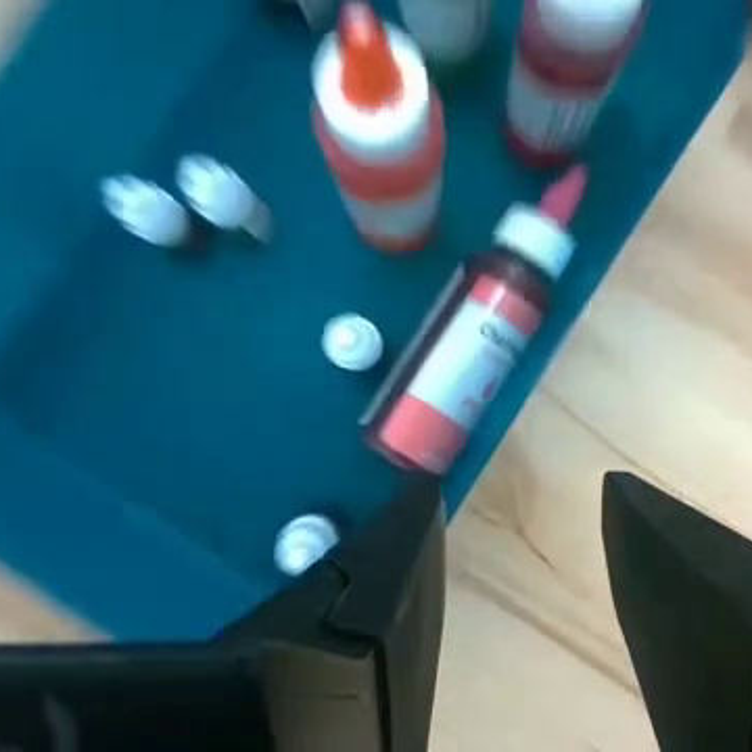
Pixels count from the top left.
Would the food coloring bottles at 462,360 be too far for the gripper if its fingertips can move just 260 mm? no
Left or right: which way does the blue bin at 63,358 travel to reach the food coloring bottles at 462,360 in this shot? right
